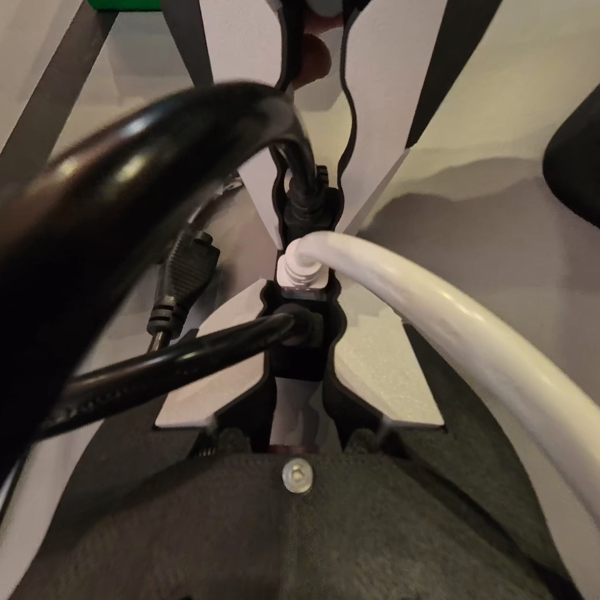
How far apart are the surface at (243, 51) and the surface at (42, 515) in real space, point to point? (in cm) Reply in plain English.
Answer: approx 25.1 centimetres
camera to the surface at (395, 48) distance pls
(in cm) Reply in plain English.
Answer: 7.3 centimetres or so.
Could you figure out which of the surface at (206, 270) and the surface at (221, 418) is farther away? Reply in plain English.
Answer: The surface at (206, 270) sits farther back.
